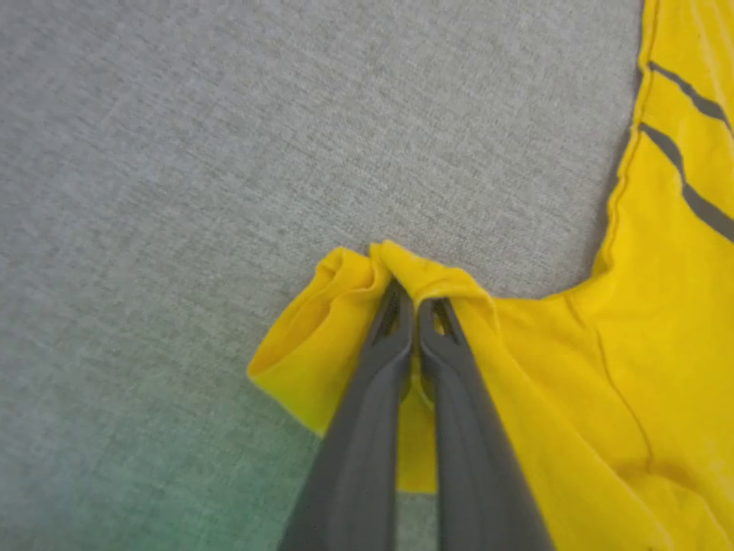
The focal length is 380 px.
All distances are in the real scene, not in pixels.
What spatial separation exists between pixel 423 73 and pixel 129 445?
0.124 m

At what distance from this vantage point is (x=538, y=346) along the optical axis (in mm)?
99

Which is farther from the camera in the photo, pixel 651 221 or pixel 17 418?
pixel 651 221

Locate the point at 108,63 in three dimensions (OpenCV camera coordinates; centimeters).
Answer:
(-6.6, -5.5, 9.7)

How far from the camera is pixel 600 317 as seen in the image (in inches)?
3.98

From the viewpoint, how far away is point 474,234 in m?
0.103

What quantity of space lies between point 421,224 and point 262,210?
0.138 feet

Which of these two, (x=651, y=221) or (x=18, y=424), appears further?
(x=651, y=221)

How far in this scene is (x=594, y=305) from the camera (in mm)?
101

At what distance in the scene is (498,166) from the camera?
107mm

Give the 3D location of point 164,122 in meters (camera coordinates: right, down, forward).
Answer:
(-0.051, -0.039, 0.097)

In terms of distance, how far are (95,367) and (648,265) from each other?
152mm

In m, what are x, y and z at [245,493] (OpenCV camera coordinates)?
(-0.029, 0.052, 0.092)

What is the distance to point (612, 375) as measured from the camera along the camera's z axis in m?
0.099

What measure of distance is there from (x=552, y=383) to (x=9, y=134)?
15.2 centimetres

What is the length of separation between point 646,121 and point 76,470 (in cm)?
19.0

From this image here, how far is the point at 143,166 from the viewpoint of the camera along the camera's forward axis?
95 millimetres

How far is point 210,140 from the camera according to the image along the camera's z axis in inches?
3.85

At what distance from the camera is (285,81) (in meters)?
0.102
